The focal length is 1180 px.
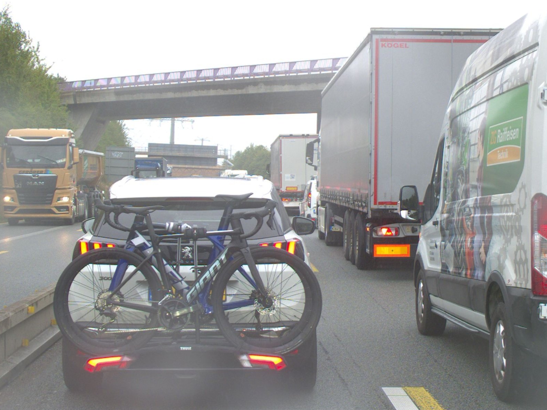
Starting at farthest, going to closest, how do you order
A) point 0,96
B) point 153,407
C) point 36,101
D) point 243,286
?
point 36,101, point 0,96, point 243,286, point 153,407

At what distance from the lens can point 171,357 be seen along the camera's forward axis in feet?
23.3

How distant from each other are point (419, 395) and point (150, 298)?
7.49 feet

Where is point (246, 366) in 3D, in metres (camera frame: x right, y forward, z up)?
(-0.16, 7.17, -0.97)

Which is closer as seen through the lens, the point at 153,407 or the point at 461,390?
the point at 153,407

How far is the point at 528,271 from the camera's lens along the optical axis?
770 centimetres

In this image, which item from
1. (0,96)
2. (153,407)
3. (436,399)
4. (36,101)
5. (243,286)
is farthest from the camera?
(36,101)

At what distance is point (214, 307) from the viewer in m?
7.24

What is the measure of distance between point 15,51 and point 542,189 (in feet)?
208

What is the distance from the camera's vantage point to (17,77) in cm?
6723

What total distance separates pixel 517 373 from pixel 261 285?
1.89m

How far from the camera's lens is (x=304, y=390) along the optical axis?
7203mm

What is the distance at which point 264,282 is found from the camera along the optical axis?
7.26 metres

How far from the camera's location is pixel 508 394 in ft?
26.1

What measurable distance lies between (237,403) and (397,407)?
1400mm

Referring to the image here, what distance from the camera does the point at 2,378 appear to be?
27.5 ft

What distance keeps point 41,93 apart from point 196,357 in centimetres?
7106

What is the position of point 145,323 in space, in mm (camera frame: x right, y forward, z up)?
(-765, 7092, -704)

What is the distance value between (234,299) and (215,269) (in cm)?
54

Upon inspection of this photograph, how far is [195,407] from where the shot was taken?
23.2 feet

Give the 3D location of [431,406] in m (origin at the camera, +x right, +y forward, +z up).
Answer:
(1.10, 8.22, -1.39)

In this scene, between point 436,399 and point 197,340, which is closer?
point 197,340

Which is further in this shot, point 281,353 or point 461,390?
point 461,390
